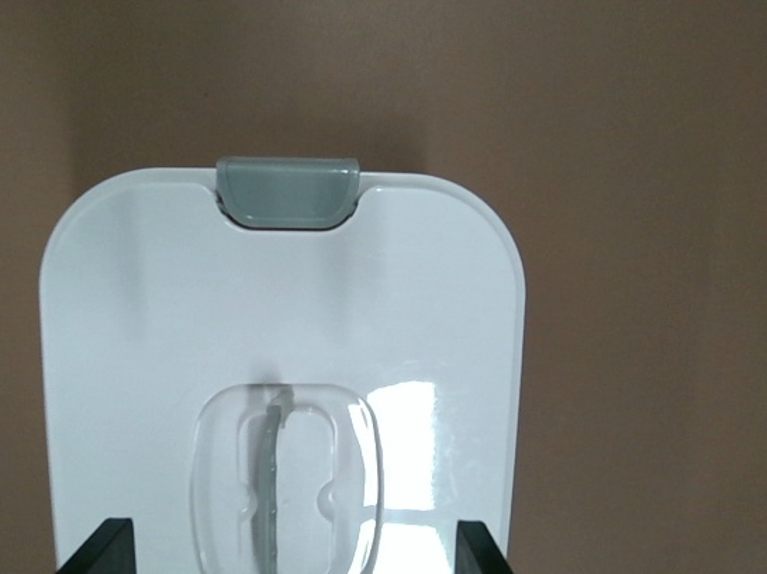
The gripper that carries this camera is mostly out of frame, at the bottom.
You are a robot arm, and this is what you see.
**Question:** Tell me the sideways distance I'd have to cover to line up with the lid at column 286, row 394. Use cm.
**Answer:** left: 1.1

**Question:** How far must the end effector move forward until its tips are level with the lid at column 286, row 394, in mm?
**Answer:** 104

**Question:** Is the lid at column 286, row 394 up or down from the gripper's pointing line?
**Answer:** up

